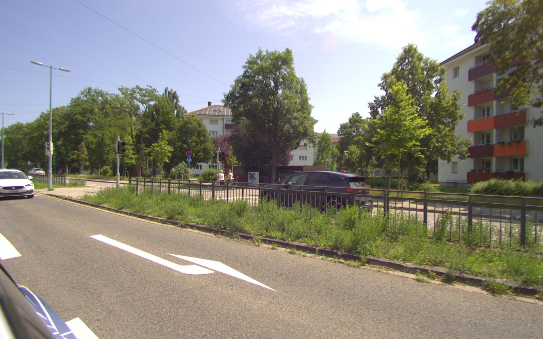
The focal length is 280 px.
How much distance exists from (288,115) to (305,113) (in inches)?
66.7

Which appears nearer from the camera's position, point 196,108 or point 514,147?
point 514,147

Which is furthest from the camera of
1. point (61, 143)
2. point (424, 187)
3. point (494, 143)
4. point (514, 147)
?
point (61, 143)

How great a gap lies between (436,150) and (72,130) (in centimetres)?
6559

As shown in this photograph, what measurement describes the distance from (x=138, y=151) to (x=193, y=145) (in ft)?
45.9

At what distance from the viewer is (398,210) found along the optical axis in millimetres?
5781

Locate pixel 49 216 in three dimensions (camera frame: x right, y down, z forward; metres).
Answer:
(-6.08, 1.29, 7.88)

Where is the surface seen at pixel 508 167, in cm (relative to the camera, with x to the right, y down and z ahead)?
(2262, -4, 2648)

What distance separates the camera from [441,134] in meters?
20.0

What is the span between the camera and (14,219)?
302 inches

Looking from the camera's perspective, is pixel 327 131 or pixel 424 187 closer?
pixel 424 187

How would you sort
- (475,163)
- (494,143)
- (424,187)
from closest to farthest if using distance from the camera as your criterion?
(424,187)
(494,143)
(475,163)

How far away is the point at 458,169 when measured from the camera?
31.8m

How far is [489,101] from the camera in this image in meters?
28.7

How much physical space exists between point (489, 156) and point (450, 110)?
1033 cm

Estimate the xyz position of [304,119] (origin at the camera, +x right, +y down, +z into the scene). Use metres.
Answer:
(3.49, -4.52, 26.68)

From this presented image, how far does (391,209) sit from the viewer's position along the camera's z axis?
581 centimetres

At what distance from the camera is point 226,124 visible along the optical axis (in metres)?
66.1

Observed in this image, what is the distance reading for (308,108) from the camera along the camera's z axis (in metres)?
29.1

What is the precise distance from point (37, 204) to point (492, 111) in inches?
1443

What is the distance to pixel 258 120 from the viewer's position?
27439mm

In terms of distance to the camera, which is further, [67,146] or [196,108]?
[196,108]

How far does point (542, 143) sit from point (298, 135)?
20396 millimetres
